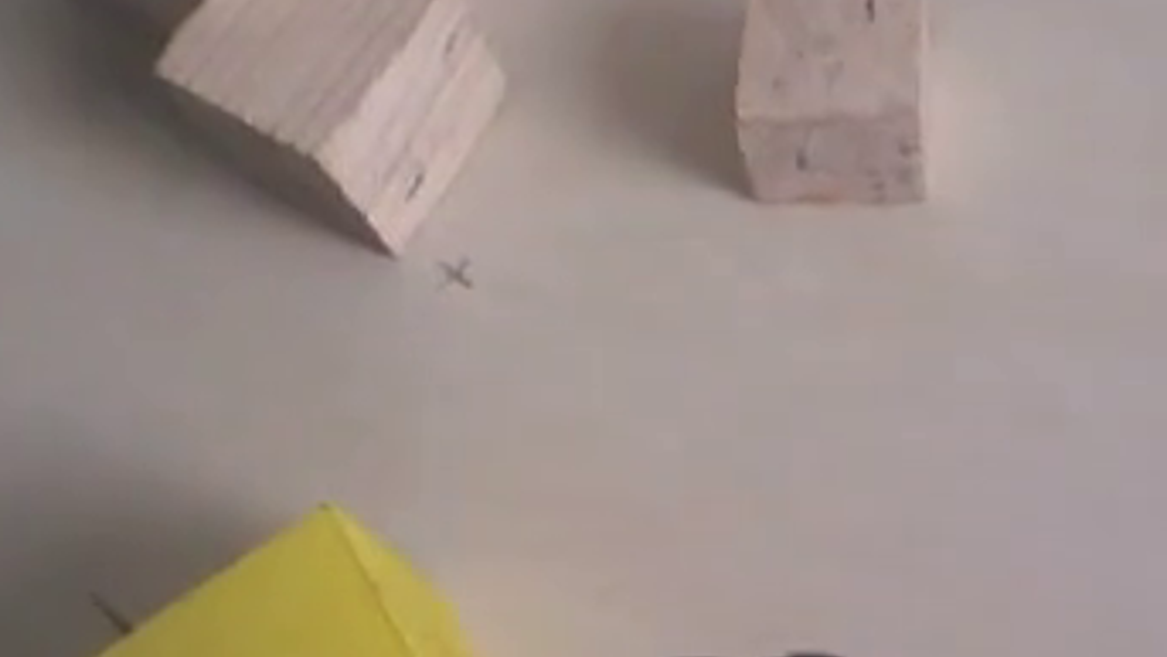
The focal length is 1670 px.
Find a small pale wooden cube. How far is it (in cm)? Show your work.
Pixel: (831, 59)
Endpoints: (740, 79), (923, 79)
Apparent size = 923 − 740 = 183 px
Real size ≈ 3.9 cm
Depth = focal length × real size ÷ apparent size = 1670 × 3.9 ÷ 183 = 35.6 cm
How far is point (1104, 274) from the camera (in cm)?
36.8
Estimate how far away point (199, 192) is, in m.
0.414
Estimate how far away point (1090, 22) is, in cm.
39.2
